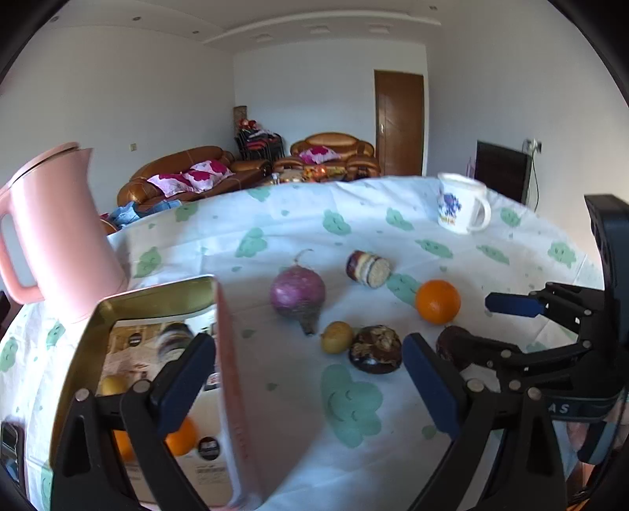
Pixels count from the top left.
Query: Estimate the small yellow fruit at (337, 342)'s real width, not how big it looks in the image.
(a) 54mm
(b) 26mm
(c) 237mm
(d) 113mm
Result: (b) 26mm
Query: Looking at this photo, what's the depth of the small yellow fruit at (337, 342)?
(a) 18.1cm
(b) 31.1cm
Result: (a) 18.1cm
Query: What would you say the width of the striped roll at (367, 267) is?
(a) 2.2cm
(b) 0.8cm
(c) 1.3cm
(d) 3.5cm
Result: (d) 3.5cm
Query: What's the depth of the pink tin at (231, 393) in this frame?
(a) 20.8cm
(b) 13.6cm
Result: (b) 13.6cm
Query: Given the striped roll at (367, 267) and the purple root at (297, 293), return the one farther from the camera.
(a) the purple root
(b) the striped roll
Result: (b) the striped roll
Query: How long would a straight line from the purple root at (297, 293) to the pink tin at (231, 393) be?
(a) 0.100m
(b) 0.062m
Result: (a) 0.100m
